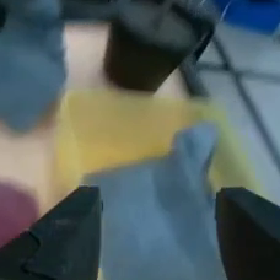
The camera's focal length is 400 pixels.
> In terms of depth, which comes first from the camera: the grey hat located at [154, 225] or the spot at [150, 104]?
the grey hat located at [154, 225]
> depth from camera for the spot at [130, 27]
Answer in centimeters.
about 43.6 cm
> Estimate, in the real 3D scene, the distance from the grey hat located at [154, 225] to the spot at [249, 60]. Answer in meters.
about 2.361 m
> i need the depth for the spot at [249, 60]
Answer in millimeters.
about 2530 mm
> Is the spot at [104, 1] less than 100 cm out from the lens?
yes
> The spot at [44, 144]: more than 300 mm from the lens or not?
yes
